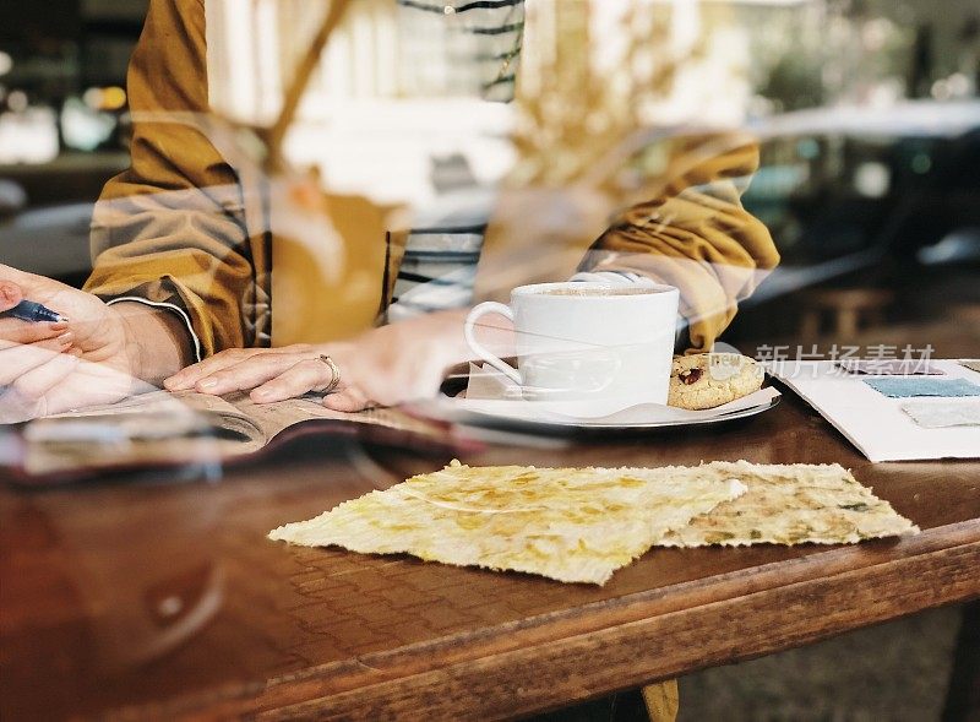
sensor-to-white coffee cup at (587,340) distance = 717 mm
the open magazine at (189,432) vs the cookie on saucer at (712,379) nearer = The open magazine
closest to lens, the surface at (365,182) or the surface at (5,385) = The surface at (5,385)
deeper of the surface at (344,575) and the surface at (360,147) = The surface at (360,147)
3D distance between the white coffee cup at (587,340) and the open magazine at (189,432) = 219 mm
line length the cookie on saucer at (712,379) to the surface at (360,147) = 498 mm
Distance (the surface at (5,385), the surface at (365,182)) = 486 mm
